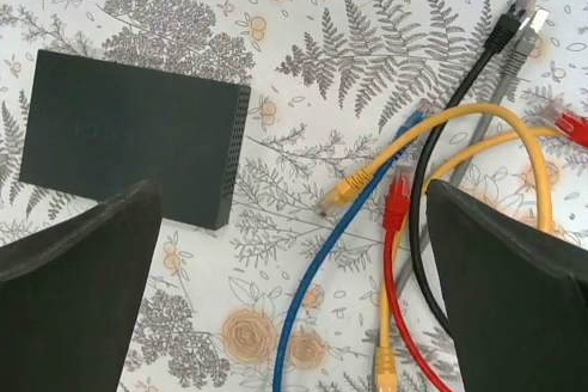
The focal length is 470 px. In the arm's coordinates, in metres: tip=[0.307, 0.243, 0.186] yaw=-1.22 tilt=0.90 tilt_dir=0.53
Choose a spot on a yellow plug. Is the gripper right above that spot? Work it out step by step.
Yellow plug: at (385, 354)
Going straight down, the gripper lands at: (353, 161)
Error right in the picture ≈ 0.023 m
Error up in the picture ≈ -0.121 m
Picture right, in the arm's axes = (cos(yaw), sin(yaw)) = (cos(-1.22), sin(-1.22)) = (0.344, -0.939)
Picture up, in the arm's axes = (-sin(yaw), cos(yaw)) = (0.939, 0.344)
Move = error right × picture right + error up × picture up = 0.023 × (0.344, -0.939) + (-0.121) × (0.939, 0.344) = (-0.106, -0.063) m
New position = tip + move = (0.307, 0.243) + (-0.106, -0.063) = (0.201, 0.180) m
Length of the move = √((-0.106)² + (-0.063)²) = 0.123 m
Lined up (within 0.02 m)? 0.123 ≥ 0.02, so no
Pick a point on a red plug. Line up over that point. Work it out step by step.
Red plug: at (581, 132)
Going straight down, the gripper lands at: (353, 161)
Error right in the picture ≈ 0.135 m
Error up in the picture ≈ 0.019 m
Picture right, in the arm's axes = (cos(yaw), sin(yaw)) = (cos(-1.22), sin(-1.22)) = (0.344, -0.939)
Picture up, in the arm's axes = (-sin(yaw), cos(yaw)) = (0.939, 0.344)
Move = error right × picture right + error up × picture up = 0.135 × (0.344, -0.939) + 0.019 × (0.939, 0.344) = (0.064, -0.120) m
New position = tip + move = (0.307, 0.243) + (0.064, -0.120) = (0.371, 0.123) m
Length of the move = √(0.064² + (-0.120)²) = 0.136 m
Lined up already (within 0.02 m)? 0.136 ≥ 0.02, so no
